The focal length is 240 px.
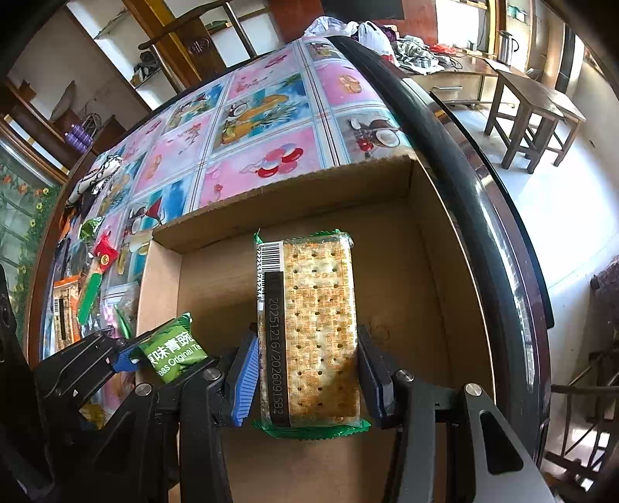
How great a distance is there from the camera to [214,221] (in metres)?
0.160

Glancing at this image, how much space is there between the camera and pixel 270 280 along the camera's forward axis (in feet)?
0.360

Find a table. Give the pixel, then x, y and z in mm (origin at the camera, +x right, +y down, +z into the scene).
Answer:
(456, 163), at (120, -83, 149)

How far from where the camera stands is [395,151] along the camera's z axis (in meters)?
0.170

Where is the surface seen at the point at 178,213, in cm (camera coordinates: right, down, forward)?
(-13.5, -5.8, 22.4)

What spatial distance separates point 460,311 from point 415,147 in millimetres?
145

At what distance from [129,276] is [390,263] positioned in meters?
0.263

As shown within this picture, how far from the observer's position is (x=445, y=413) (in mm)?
61

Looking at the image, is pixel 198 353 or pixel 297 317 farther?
pixel 198 353

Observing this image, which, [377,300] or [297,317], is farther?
[377,300]

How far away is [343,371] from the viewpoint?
95mm

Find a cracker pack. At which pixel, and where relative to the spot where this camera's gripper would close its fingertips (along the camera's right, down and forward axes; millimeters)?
(314, 321), offset (3, -13, -27)

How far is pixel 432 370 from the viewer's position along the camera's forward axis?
4.33 inches

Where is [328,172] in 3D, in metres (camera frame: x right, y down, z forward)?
(0.014, -0.055, 0.132)

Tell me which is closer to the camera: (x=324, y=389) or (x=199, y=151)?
(x=324, y=389)

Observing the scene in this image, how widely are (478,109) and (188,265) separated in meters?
1.908

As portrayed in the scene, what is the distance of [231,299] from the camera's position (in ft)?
0.531

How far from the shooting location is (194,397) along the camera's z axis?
0.206ft

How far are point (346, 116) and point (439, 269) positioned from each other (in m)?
0.174
